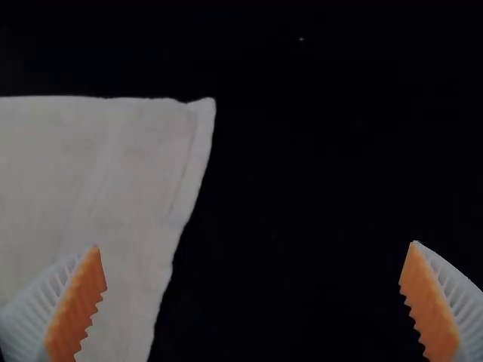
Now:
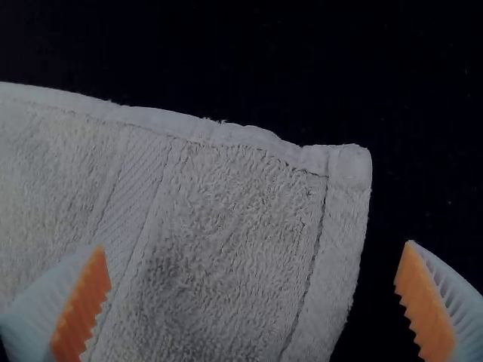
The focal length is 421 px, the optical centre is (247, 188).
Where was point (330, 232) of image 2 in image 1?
[200, 133]
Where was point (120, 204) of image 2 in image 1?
[108, 138]
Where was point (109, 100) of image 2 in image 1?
[100, 98]
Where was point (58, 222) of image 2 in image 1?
[76, 152]
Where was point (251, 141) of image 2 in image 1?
[166, 105]
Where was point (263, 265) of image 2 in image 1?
[172, 149]
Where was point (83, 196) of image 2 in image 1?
[89, 138]
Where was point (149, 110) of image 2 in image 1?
[120, 99]
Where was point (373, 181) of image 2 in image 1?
[219, 112]
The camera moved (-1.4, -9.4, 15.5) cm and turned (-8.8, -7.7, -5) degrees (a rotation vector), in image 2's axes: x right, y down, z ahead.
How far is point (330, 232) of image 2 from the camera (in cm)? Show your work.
Same point in image 1: (200, 133)
Lens distortion: small
Corrected for the turn = (200, 133) rotated by (8.8, 7.7, 5) degrees = (264, 64)
Disparity in y = 64 − 232 = -168 px
Pixels from centre = 64 − 188 = -124 px
Depth = (focal length × move down − pixels from centre × move ahead) ÷ disparity = (421 × (-9.4) − (-124) × 15.5) ÷ (-168) = (-3957.4 − (-1922)) ÷ (-168) = -2035.4 ÷ (-168) = 12.1 cm
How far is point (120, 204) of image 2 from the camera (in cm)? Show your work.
Same point in image 1: (108, 138)
Lens distortion: too large to triangulate
Depth ≈ 13.8 cm
